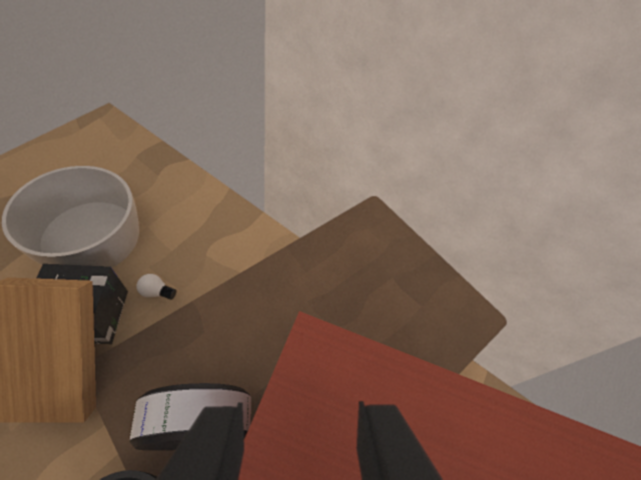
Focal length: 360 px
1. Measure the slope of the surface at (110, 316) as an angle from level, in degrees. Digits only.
90
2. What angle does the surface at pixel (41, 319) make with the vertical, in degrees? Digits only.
46
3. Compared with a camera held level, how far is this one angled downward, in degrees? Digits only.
56
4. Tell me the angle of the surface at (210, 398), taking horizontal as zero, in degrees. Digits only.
23
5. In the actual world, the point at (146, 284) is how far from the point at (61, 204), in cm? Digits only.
15.4
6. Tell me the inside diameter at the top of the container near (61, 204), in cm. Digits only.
10.7
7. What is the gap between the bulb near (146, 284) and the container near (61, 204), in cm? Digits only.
3.6
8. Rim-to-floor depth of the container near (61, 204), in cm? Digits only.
5.0
